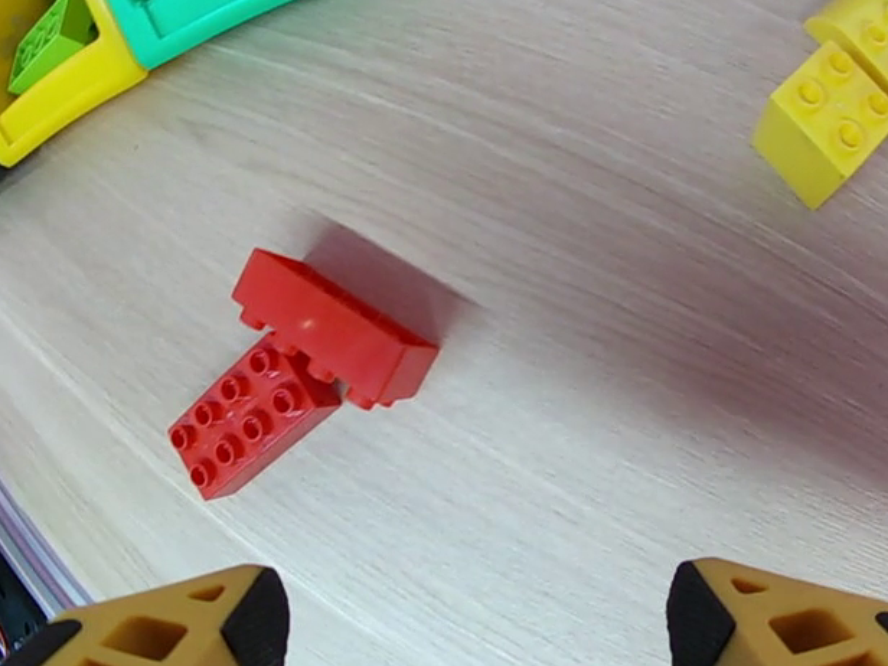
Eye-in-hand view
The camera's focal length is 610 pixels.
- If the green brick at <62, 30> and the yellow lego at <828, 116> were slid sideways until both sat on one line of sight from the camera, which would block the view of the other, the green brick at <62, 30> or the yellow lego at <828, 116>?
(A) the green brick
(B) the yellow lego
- (B) the yellow lego
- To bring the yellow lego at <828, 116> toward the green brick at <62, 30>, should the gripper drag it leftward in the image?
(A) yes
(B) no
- (A) yes
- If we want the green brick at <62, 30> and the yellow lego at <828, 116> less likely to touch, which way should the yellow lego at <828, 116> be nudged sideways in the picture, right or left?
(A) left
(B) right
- (B) right
